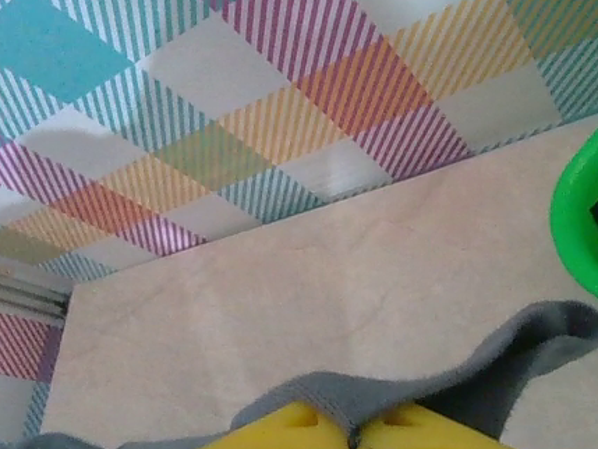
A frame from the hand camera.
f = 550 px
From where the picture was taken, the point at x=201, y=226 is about 26.7 in away.
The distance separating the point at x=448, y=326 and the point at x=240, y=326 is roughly 9.7 in.
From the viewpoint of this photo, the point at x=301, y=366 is 21.4 in away.
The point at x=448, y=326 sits 18.3 in from the camera.
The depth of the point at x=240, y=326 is 24.2 in.
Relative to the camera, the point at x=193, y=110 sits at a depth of 19.2 in.
